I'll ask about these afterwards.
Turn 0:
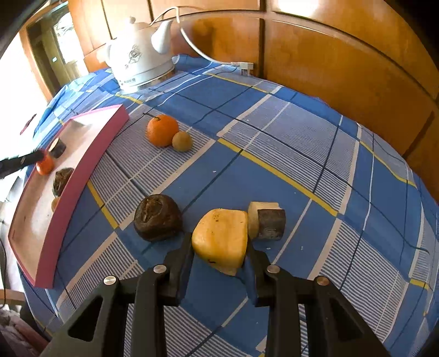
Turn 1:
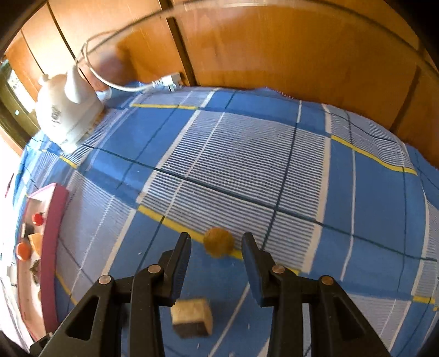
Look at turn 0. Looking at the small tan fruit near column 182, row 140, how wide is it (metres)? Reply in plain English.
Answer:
Around 0.024 meters across.
